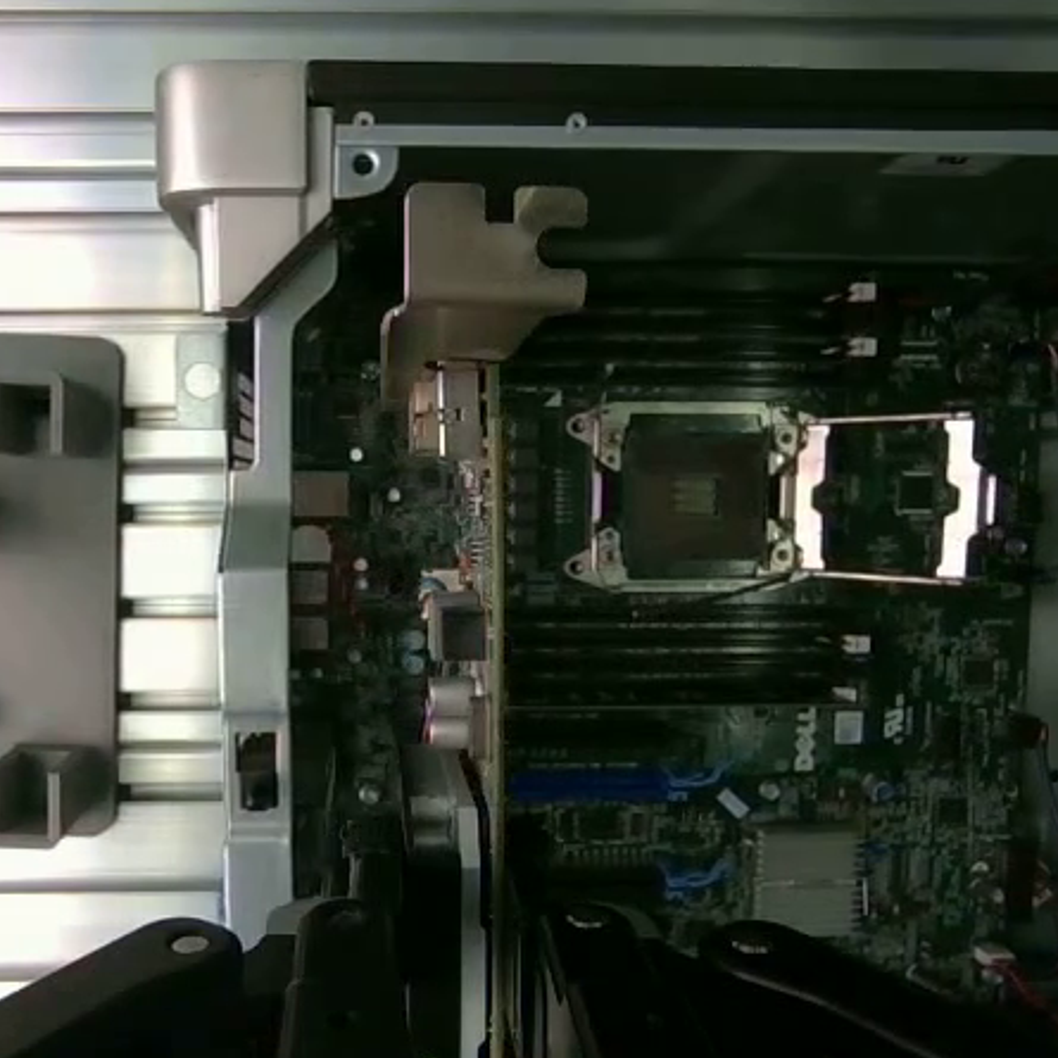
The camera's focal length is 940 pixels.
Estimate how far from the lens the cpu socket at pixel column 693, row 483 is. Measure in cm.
37.3
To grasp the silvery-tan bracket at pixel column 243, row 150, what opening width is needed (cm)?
4.1
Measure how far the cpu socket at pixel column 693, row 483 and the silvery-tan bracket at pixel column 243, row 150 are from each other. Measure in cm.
22.8
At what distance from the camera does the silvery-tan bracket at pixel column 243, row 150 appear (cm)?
21.7
